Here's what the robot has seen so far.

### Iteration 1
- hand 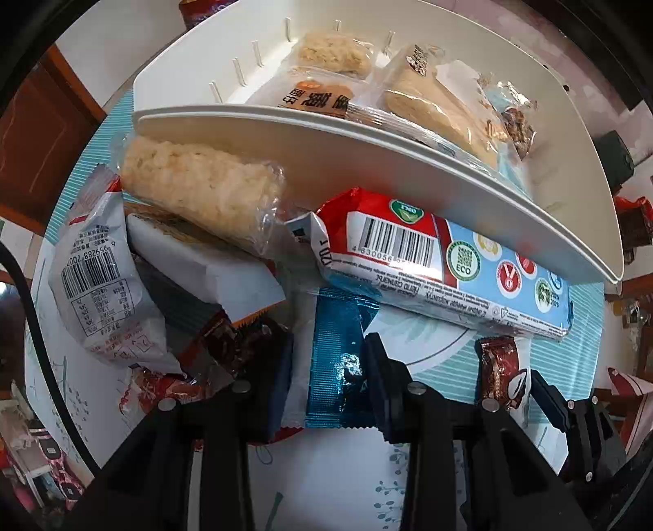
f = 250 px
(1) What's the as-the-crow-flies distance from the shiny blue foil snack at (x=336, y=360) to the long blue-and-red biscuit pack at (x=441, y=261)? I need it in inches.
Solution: 2.8 inches
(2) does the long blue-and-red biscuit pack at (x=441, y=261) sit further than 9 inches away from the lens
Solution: no

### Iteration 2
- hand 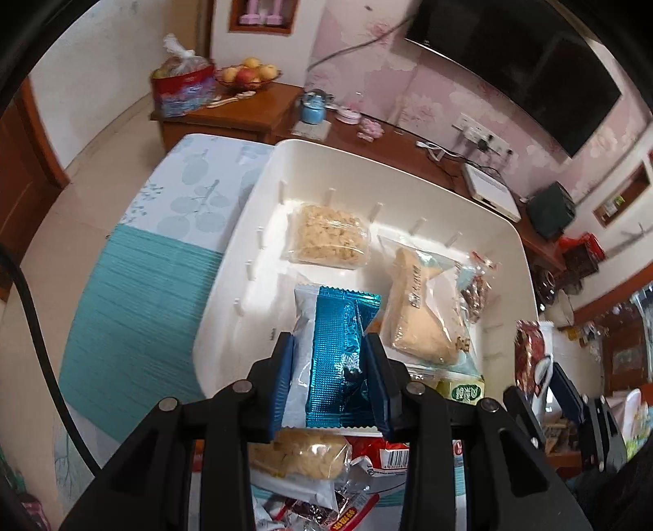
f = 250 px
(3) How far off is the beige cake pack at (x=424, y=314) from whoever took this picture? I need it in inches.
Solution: 8.2 inches
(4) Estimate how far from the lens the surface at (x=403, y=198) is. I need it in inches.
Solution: 10.8 inches
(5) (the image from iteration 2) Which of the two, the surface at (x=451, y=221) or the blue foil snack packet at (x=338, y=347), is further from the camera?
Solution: the surface at (x=451, y=221)
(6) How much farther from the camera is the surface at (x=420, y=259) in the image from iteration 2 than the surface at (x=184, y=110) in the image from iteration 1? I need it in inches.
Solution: 5.2 inches

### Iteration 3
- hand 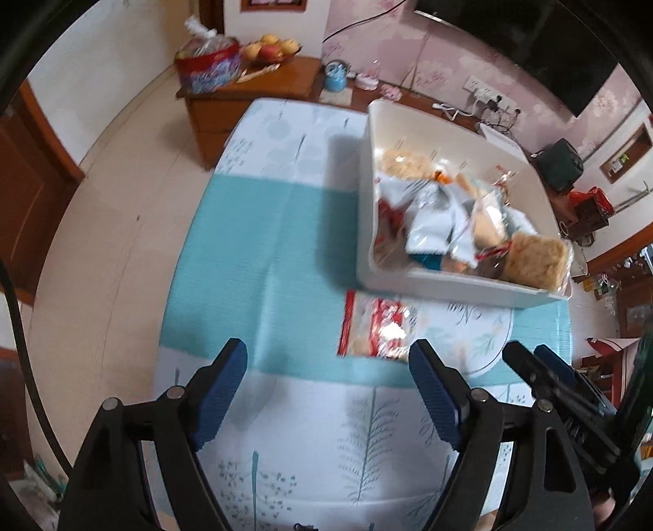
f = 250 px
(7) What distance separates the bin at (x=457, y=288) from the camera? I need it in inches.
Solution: 8.7 inches
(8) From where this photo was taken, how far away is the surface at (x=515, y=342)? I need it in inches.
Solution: 5.7 inches
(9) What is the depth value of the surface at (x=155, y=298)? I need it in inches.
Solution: 33.7 inches
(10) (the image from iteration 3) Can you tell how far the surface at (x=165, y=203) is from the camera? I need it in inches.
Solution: 39.1 inches
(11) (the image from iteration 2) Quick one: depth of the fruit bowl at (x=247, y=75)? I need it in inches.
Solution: 25.4 inches
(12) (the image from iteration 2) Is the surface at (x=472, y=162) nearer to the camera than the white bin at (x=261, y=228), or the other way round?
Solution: the white bin at (x=261, y=228)
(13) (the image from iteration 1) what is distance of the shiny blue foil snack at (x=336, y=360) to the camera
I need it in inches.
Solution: 4.1 inches
